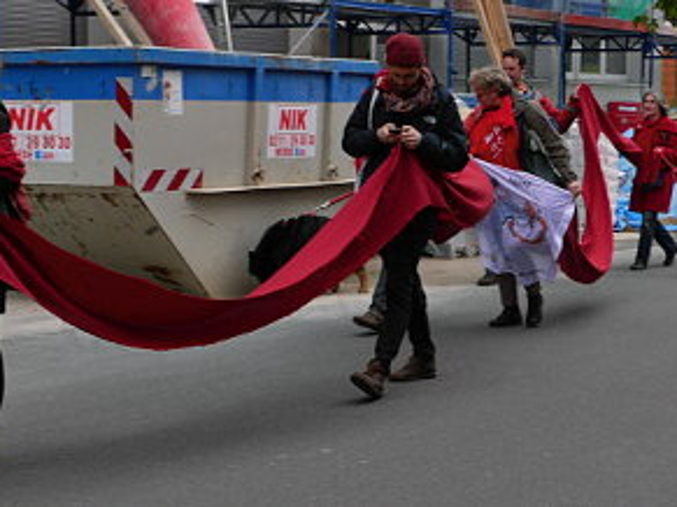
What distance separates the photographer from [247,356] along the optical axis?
8.39m

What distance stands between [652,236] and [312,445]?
7.74 metres

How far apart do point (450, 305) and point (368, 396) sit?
11.9 ft

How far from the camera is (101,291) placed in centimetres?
588

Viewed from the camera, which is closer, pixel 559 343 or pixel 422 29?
pixel 559 343

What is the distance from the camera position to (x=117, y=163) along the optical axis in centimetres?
961

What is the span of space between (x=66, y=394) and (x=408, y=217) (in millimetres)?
1769

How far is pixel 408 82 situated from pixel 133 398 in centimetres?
189

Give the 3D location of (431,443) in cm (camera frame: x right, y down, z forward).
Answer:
(36, 75, 631)

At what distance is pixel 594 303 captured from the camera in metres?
10.8

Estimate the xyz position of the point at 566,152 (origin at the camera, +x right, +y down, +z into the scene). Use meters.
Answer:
(1.38, -0.61, 9.77)

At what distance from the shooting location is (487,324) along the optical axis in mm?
9791

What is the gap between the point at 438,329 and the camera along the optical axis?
9616mm

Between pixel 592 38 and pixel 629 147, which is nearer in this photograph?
pixel 629 147

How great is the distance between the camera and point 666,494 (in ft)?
18.4

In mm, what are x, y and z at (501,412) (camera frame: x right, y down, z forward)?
(704, 691, 6977)

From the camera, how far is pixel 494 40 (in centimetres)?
1976

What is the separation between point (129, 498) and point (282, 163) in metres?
5.83

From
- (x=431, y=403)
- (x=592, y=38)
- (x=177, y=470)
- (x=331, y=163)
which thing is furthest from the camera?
(x=592, y=38)

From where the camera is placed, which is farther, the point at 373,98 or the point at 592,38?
the point at 592,38

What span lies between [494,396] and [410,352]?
1322mm

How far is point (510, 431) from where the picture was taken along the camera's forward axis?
21.6ft

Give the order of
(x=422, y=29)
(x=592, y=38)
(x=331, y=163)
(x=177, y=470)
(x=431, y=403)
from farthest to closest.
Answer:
(x=592, y=38)
(x=422, y=29)
(x=331, y=163)
(x=431, y=403)
(x=177, y=470)
